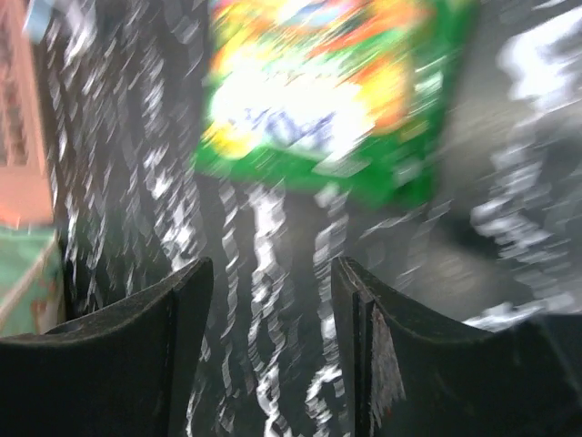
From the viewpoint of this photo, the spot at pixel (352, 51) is 16.5 centimetres away.
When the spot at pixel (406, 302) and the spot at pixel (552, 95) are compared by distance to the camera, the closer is the spot at pixel (406, 302).
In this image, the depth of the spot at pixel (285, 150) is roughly 19.6 centimetres.
